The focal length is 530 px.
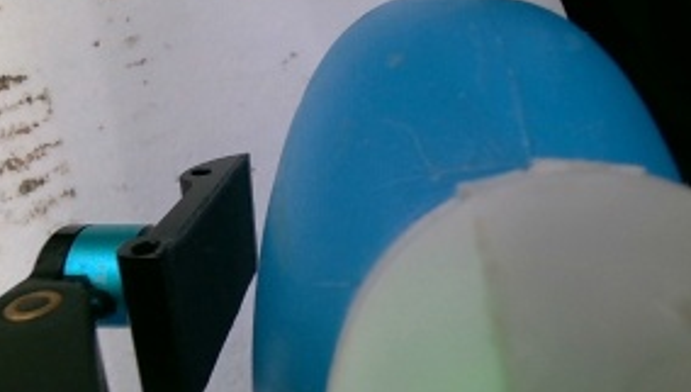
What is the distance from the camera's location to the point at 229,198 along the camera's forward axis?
0.114 metres

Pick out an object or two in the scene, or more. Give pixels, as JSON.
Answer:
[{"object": "bottle", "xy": [448, 166]}]

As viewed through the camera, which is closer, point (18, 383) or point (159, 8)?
point (18, 383)

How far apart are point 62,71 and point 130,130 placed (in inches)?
1.55

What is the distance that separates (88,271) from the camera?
0.294ft

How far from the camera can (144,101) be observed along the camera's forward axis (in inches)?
8.83

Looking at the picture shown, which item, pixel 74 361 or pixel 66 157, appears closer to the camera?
pixel 74 361

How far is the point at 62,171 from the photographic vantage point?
0.222 m

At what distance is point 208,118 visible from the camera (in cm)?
22.3

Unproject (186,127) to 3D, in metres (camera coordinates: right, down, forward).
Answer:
(-0.066, -0.029, 0.223)

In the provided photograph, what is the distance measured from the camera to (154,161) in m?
0.221

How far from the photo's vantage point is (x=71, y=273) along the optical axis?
0.090 metres

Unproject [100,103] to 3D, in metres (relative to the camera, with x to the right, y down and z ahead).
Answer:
(-0.102, -0.039, 0.225)

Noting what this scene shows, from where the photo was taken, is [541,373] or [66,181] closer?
[541,373]

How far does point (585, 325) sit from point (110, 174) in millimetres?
203

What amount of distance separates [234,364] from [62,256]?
0.432 feet

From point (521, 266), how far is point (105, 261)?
6.7 cm

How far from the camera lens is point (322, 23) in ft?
0.745
